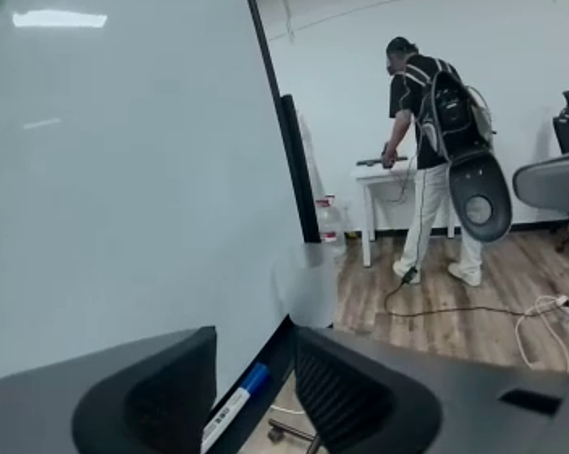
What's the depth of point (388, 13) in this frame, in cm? about 163.5 cm
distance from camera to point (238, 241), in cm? about 26.5 cm
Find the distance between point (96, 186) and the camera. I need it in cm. about 13.2 cm
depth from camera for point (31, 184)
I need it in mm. about 96 mm
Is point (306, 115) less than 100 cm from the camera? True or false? false
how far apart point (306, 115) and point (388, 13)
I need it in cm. about 122.7 cm
